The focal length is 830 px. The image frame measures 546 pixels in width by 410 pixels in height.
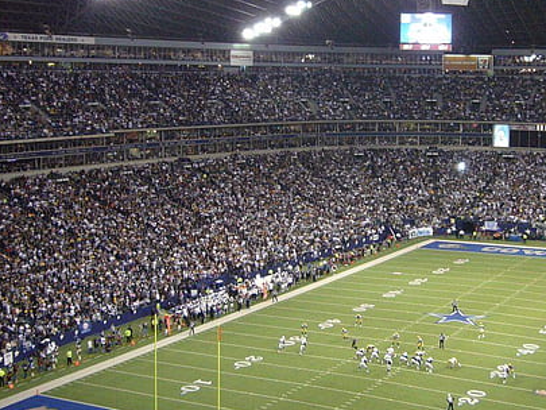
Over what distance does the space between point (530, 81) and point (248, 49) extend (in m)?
26.2

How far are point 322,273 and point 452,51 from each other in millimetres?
34414

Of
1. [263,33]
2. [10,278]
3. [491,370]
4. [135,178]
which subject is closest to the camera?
[491,370]

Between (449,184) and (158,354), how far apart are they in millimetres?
38743

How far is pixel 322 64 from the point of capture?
3119 inches

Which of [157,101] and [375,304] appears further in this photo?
[157,101]

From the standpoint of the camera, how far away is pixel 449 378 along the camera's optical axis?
32.6 m

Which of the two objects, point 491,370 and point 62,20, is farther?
point 62,20

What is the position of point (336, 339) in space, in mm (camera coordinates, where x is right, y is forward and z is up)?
(2919, 37927, -6139)

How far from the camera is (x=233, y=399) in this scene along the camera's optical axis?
31.2 m

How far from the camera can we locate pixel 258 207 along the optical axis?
58.6 meters

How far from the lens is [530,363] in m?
33.7

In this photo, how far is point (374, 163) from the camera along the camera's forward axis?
72650 mm

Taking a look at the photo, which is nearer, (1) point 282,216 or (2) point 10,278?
(2) point 10,278

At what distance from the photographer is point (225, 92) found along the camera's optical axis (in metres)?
70.2

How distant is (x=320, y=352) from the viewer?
36213mm

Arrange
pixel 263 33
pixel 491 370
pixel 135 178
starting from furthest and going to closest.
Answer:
1. pixel 263 33
2. pixel 135 178
3. pixel 491 370

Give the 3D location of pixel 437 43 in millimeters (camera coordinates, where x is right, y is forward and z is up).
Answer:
(12380, 61540, 12164)

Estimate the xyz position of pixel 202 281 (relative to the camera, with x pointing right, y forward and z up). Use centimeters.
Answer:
(-369, 4575, -411)

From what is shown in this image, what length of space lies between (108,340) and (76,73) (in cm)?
2915

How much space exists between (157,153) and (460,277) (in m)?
24.5

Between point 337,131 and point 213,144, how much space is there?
13.6 meters

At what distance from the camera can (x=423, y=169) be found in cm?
7211
